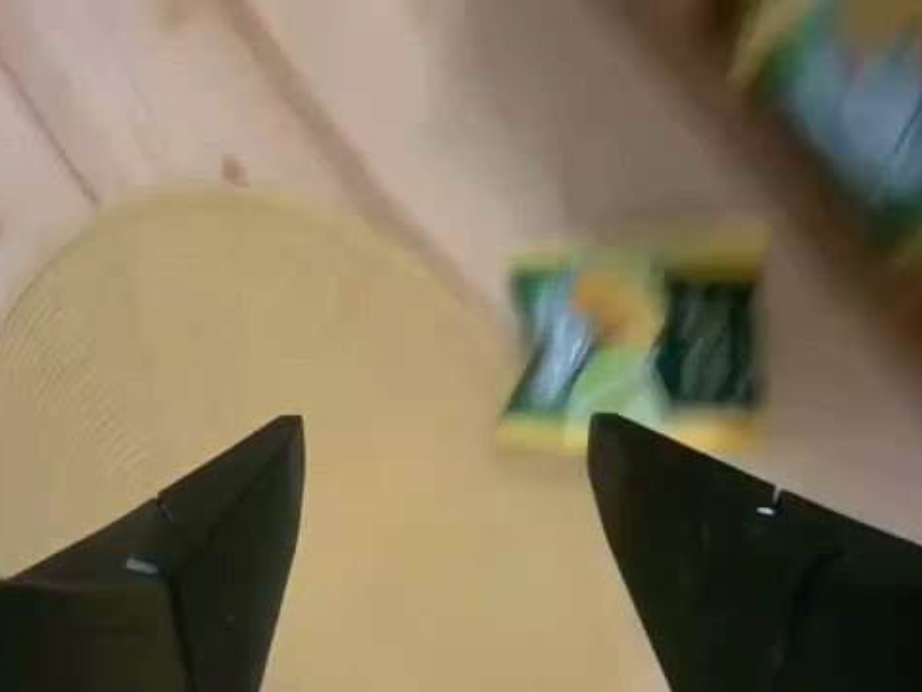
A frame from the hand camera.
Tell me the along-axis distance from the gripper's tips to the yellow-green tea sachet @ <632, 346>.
Approximately 0.10 m
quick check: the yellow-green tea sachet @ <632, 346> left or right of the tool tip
Right
